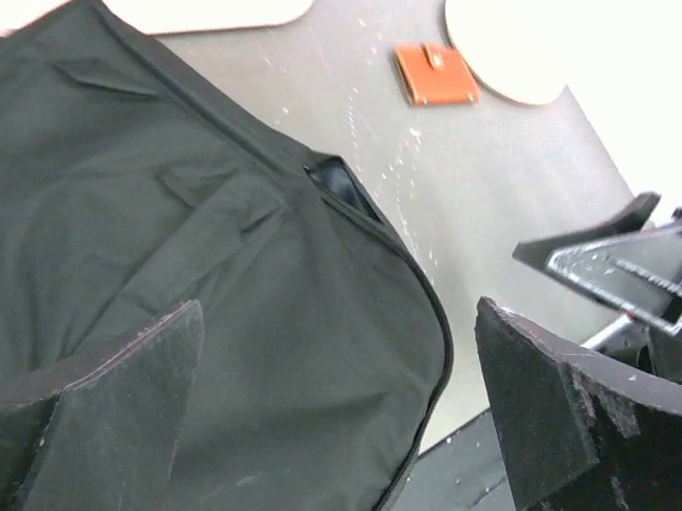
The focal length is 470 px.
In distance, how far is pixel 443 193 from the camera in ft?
1.810

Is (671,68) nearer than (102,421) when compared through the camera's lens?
No

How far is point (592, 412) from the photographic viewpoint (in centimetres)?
8.0

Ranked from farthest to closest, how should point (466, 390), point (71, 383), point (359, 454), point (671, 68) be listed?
point (671, 68) > point (466, 390) > point (359, 454) > point (71, 383)

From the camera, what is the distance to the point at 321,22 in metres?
0.565

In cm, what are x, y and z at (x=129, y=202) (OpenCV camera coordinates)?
(-15.3, -3.9, 33.4)

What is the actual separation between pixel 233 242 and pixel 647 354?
427 millimetres

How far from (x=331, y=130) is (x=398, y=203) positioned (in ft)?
0.359

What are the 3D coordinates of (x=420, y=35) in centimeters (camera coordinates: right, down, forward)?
(10.7, -29.7, 62.7)

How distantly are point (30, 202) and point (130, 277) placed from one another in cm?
8.1

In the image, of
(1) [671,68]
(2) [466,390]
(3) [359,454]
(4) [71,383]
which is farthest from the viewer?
(1) [671,68]

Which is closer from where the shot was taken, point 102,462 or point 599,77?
point 102,462

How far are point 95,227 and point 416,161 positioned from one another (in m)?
0.359

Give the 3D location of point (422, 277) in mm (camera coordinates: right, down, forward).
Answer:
(64, 17, 371)

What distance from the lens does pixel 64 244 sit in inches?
12.17

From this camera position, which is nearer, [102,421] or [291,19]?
[102,421]

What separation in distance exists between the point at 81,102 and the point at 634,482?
14.79 inches

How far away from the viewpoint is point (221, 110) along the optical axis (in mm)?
368

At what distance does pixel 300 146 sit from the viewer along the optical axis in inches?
16.33

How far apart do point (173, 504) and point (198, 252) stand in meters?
0.166

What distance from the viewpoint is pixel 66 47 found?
329 mm

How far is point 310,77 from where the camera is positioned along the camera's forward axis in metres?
0.532

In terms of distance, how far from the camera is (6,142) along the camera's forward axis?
0.310 m
